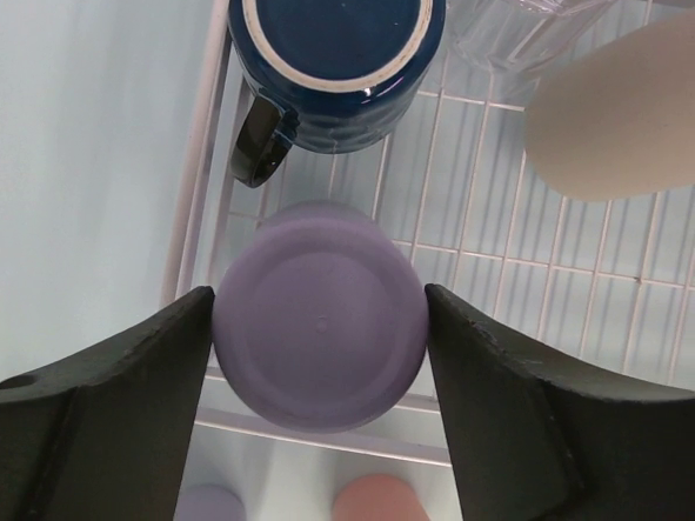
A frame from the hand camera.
Input: If the gripper must move away from the ribbed beige mug @ x=609, y=124, should it shift right or left in this view?
(1) left
(2) right
Output: (1) left
Input: Swiping on a touchscreen showing this image from the ribbed beige mug @ x=609, y=124 straight over to the navy mug @ x=335, y=33, would the swipe go right or left?
(1) left
(2) right
Output: (1) left
